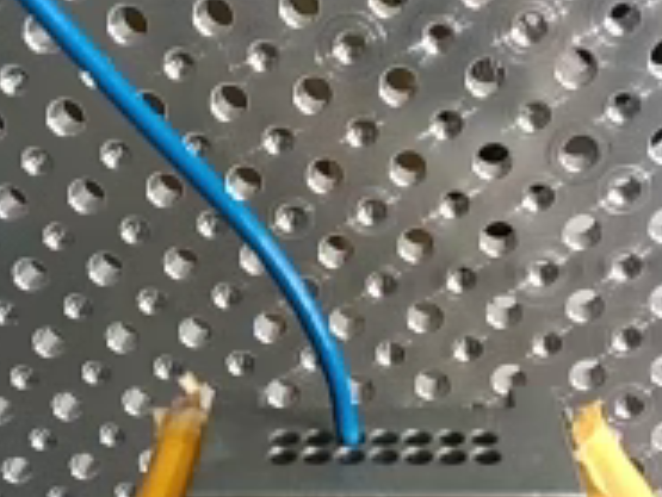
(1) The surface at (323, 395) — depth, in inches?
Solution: Roughly 11.2 in from the viewpoint.
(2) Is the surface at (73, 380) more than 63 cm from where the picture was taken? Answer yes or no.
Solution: No.
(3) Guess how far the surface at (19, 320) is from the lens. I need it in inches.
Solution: Depth: 11.3 in.
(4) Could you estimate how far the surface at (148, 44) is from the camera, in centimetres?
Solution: Approximately 25.2 cm.
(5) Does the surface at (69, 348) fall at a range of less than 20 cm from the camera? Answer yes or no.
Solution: No.
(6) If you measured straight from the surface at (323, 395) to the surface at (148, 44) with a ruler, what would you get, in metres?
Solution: They're about 0.100 m apart.
